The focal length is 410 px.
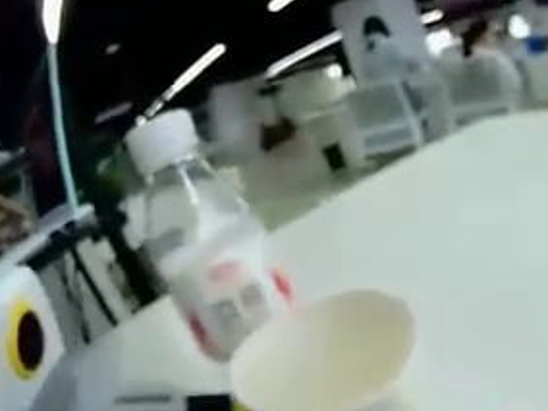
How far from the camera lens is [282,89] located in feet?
17.369

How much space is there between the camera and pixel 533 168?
0.441 metres

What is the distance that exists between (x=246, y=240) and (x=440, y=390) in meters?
0.128

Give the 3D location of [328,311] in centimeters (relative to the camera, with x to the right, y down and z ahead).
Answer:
(2.1, 4.2, 15.6)

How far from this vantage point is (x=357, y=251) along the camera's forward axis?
417mm

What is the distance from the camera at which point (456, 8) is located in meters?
2.903

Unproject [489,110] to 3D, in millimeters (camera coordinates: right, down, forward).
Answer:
(1375, -654, 2375)

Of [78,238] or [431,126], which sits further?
[431,126]

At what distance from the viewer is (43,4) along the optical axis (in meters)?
2.718

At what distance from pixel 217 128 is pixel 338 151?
1738 mm

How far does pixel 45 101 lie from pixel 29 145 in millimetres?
189

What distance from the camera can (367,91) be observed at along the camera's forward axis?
2774 mm

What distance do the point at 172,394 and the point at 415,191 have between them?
442mm

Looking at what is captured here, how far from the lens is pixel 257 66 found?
5294mm

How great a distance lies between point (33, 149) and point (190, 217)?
0.605m

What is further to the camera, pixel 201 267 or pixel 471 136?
pixel 471 136

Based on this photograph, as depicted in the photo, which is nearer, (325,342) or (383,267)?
(325,342)

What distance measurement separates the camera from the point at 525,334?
0.195 meters

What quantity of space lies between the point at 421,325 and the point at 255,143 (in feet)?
17.301

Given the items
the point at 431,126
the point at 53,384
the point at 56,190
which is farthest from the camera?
the point at 431,126

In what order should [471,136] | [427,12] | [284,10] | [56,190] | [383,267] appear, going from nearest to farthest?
[383,267], [56,190], [471,136], [427,12], [284,10]

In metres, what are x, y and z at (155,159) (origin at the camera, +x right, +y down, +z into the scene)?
(-0.054, -0.021, 0.180)

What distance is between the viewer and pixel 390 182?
2.059 feet
